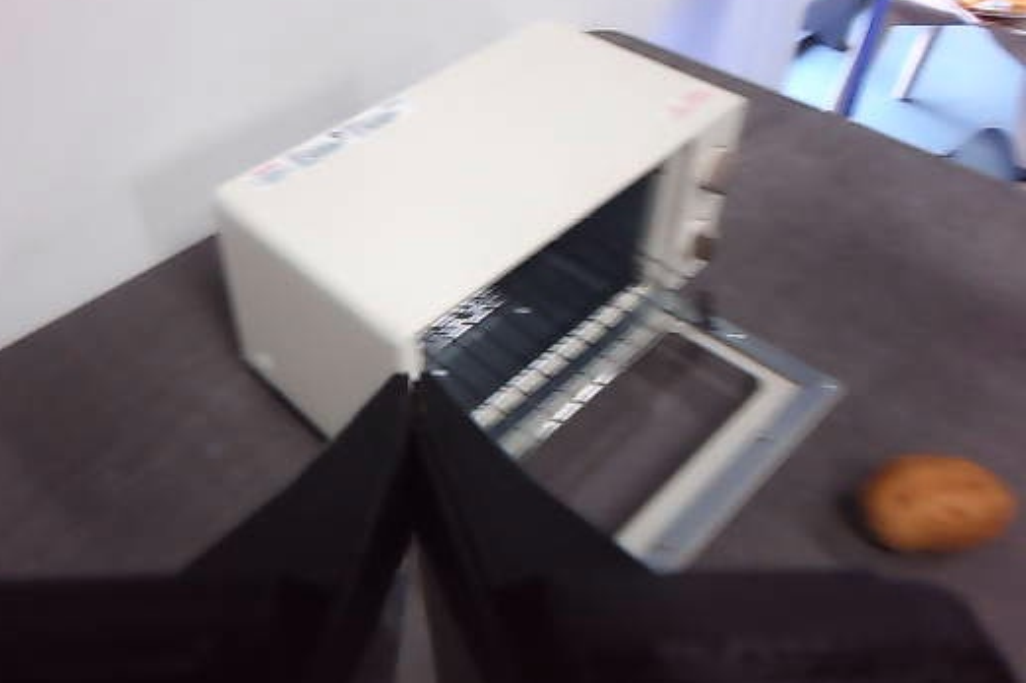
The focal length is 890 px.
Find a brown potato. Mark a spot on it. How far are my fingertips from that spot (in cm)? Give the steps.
Where the fingertips would meet: pixel (417, 438), depth ≈ 12.3 cm
Brown potato: pixel (922, 502), depth ≈ 58.5 cm
Ahead = object depth − fingertip depth = 58.5 − 12.3 = 46.2 cm
Right of the fingertips ≈ 33.2 cm
Down from the fingertips ≈ 15.3 cm
Distance = √(ahead² + right² + down²) = √(46.2² + 33.2² + 15.3²) = 58.9 cm
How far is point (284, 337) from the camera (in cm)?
64.7
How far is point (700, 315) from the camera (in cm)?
73.4
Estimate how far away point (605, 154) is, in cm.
63.5
